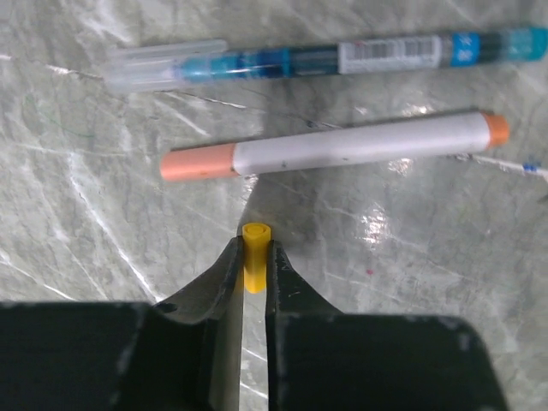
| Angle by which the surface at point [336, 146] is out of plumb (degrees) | 58 |
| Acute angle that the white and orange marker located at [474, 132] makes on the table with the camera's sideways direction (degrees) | 10 |
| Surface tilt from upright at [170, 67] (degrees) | 64 |
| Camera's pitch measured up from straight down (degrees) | 28 |
